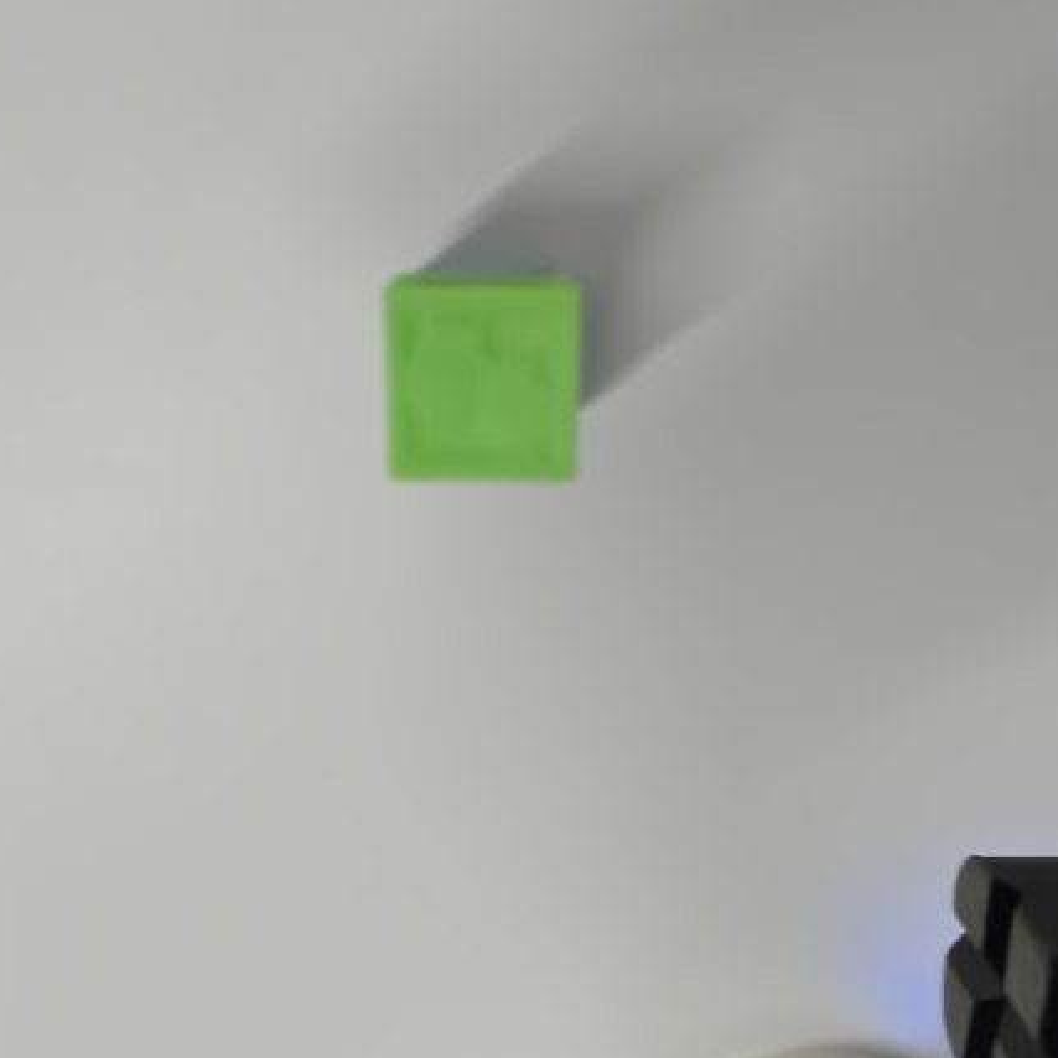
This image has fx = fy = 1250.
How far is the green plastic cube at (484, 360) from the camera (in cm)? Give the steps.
Physical span ≈ 5.5 cm
Opposite edges: (484, 278), (484, 479)
Span in pixels = 479 − 278 = 201 px
Distance from the camera = focal length × physical span ÷ span in pixels = 1250 × 5.5 ÷ 201 = 34.2 cm
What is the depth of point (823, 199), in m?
0.434
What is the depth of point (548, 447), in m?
0.351
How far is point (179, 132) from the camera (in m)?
0.429
